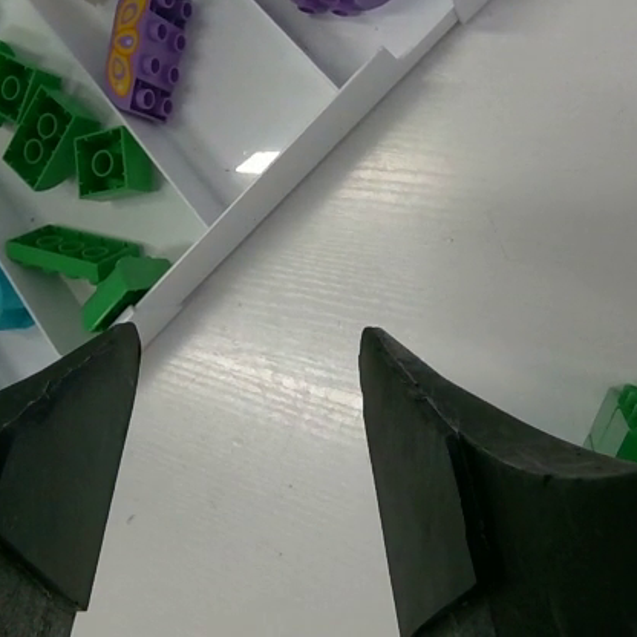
Sweeping sideways from the photo's centre, which direction gets you to the purple brick located at (149,40) before you hit the edge, left or right? left
Which side of the purple brick located at (149,40) would you tap to send it toward the middle of the picture, left or right? left
